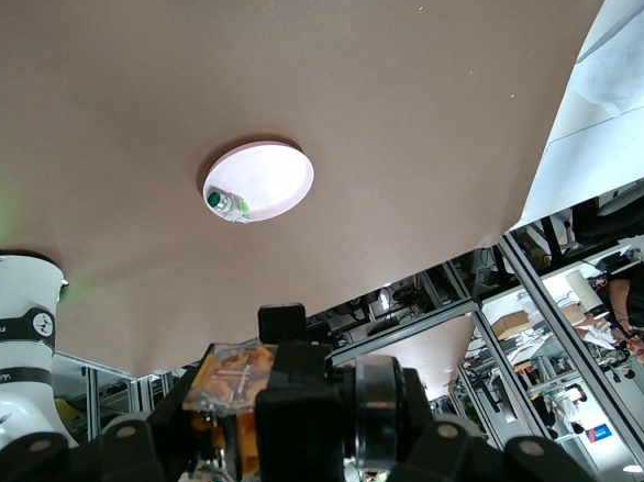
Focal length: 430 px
dist the spot at column 419, row 321 to the spot at column 118, row 333 in centimetres?
Answer:
approx. 130.8 cm
dist the spot at column 101, row 320 to the spot at column 248, row 279 in centimetres?
Answer:
approx. 32.5 cm
dist the spot at column 156, row 437 to the spot at column 614, row 80 in centimetres?
Answer:
approx. 97.1 cm
The spot at column 118, row 333 vs the spot at column 614, row 80: is the first one farther from the camera? Reply YES or NO.
Answer:
YES
How far is the spot at column 419, row 321 from me, looking through this camera in centimetres?
Answer:
approx. 191.9 cm
Give me the depth of the spot at column 245, row 403. In centimetres, please.
Answer:
approx. 12.4 cm
Tell me how far into the scene the spot at column 101, row 320 sits, measured from the camera. In centimetres, please.
Answer:
approx. 92.1 cm
In terms of distance to the camera, which is greater: the spot at column 248, row 279 or the spot at column 156, row 437?
Answer:
the spot at column 248, row 279
